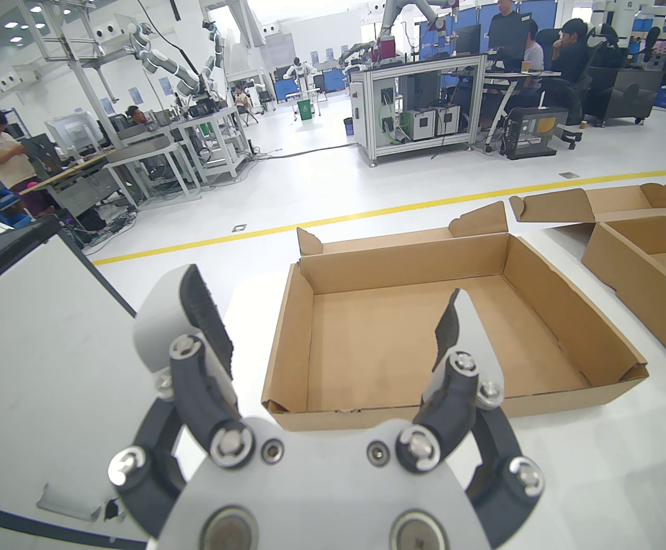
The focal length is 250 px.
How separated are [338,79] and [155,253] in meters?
5.433

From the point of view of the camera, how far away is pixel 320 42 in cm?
471.2

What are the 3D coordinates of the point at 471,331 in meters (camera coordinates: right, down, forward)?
(0.059, 0.021, 0.098)

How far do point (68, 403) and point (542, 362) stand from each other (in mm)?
654

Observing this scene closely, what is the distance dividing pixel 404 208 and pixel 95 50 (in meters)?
4.269

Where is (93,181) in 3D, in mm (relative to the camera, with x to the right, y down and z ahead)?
(-2935, -1228, 2968)

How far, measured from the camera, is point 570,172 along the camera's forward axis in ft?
6.672

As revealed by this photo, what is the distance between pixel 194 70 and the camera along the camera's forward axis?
3.127m

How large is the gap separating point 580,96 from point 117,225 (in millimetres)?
5292

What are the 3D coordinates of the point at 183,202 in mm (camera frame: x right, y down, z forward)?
(-1805, -969, 3134)

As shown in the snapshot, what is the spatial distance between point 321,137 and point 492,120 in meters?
2.497

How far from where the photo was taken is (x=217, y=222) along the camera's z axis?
2.517 m

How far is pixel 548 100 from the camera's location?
2.239 meters

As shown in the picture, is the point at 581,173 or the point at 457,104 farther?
the point at 457,104

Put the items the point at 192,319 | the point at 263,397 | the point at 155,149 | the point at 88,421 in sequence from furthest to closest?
1. the point at 155,149
2. the point at 88,421
3. the point at 263,397
4. the point at 192,319

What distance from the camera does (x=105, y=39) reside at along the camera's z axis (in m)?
2.670

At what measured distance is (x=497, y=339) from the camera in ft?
0.947

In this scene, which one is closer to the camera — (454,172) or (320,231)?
(320,231)

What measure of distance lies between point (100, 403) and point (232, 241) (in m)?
1.866

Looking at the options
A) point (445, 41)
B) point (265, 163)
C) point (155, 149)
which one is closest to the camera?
point (445, 41)

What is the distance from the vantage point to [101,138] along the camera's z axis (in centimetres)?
318.4

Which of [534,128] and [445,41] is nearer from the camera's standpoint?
[534,128]

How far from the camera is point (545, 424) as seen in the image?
216 mm
